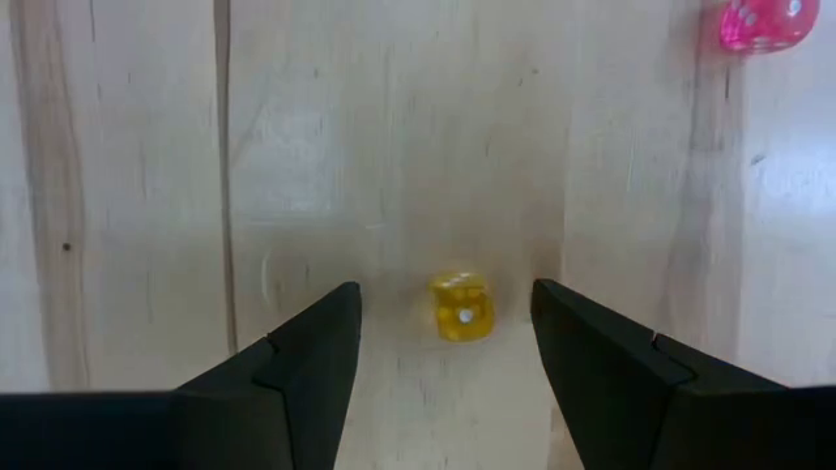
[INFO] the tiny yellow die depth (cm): 11.0
